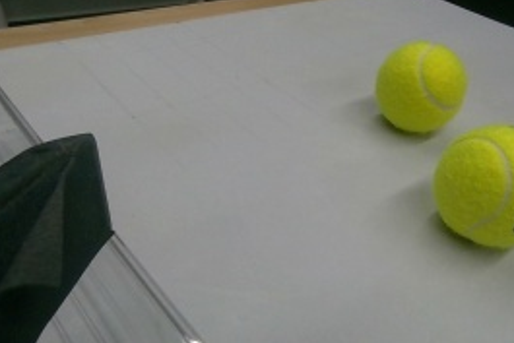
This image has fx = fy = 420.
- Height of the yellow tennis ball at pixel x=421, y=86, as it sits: 63 mm.
